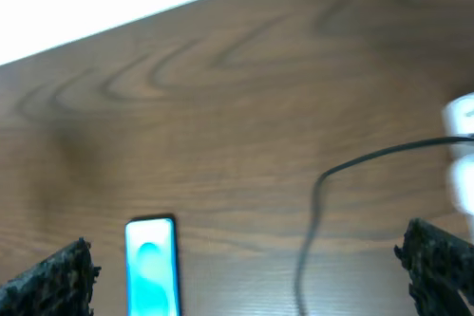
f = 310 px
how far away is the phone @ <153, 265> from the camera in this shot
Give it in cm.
38.7 cm
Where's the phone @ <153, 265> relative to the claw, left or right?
left
